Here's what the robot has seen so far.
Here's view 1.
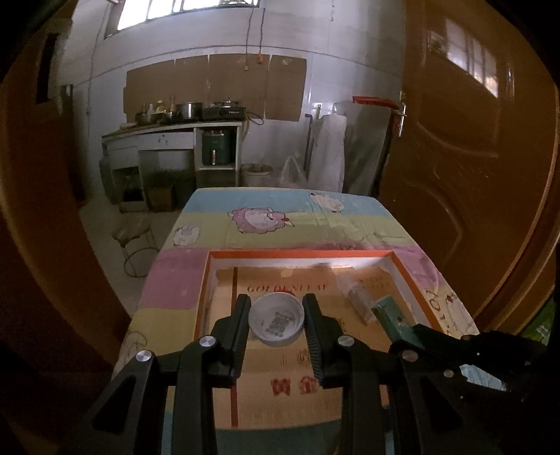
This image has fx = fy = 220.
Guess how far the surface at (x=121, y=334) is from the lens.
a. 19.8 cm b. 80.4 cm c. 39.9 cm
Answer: a
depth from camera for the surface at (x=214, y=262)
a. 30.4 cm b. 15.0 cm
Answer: a
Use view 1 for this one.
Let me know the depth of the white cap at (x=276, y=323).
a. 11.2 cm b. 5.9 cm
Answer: a
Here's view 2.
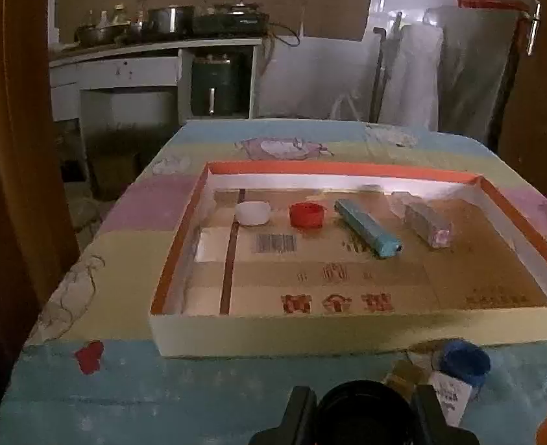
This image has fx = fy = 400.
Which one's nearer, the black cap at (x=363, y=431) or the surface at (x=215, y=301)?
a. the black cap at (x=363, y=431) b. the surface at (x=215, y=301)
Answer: a
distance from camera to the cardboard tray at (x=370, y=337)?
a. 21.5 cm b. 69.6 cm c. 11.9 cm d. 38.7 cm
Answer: a
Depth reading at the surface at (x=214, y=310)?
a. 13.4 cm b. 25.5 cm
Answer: b
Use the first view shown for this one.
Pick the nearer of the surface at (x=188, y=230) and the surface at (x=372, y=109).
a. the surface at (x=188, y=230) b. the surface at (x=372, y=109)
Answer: a
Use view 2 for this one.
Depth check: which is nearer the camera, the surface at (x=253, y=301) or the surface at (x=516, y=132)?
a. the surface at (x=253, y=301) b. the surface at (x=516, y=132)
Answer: a
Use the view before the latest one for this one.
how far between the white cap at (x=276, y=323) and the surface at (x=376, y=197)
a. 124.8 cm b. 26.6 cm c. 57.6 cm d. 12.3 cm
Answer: a
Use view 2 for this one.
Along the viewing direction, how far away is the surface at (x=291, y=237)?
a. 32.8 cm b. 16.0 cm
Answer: a
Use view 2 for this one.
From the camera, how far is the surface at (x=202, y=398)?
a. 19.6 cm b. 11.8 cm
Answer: a
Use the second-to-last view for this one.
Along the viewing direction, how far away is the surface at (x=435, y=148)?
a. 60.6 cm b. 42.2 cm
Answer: a
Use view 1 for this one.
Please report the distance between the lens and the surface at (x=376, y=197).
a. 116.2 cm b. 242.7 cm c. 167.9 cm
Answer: a
